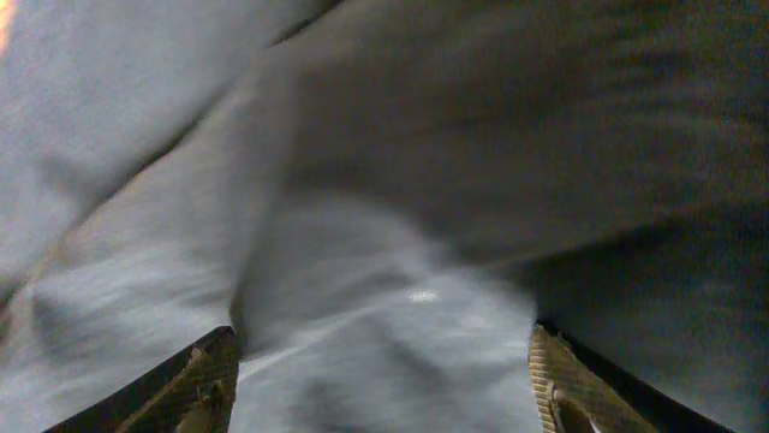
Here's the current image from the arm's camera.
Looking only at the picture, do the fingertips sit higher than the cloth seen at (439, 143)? no
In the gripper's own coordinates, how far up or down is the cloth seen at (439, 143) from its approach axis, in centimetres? up by 4.9 cm
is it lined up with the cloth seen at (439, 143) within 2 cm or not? no
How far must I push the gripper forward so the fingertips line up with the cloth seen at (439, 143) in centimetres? 1.7 cm
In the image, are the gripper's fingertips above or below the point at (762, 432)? above
